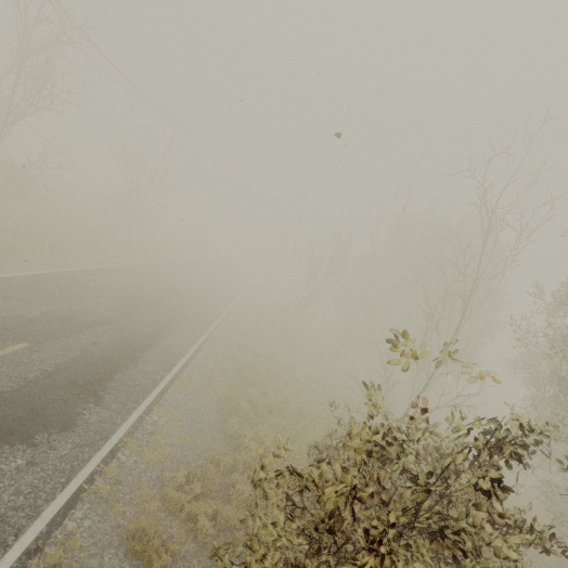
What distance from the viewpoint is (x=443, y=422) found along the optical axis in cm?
2609

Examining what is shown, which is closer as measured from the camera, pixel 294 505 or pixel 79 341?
pixel 294 505

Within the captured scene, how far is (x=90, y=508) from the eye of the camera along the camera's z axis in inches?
258

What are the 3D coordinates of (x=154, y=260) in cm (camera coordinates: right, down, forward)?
(-1071, -182, 2987)

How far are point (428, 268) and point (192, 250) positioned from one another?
32.7 meters

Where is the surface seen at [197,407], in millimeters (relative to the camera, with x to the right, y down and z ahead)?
(-2898, 4216, 11764)

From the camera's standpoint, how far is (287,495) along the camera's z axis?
12.8ft

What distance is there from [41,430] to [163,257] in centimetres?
2762

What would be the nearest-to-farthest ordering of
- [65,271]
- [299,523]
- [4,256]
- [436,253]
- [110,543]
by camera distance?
[299,523]
[110,543]
[4,256]
[65,271]
[436,253]

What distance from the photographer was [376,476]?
3.26 m

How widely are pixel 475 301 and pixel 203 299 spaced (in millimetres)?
21193

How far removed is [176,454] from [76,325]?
629 cm

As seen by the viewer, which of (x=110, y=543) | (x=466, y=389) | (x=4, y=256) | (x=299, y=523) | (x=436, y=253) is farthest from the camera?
(x=466, y=389)

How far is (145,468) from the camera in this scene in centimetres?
812

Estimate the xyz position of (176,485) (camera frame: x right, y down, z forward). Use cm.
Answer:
(-238, 449, 762)

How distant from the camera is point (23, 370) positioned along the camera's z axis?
8.99 meters

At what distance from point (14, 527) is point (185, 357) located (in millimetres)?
9197

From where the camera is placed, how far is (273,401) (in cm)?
1432

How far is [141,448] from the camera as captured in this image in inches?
341

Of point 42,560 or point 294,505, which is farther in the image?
point 42,560

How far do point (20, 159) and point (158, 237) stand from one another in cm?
2478

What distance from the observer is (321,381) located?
20.8m

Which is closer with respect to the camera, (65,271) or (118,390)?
(118,390)
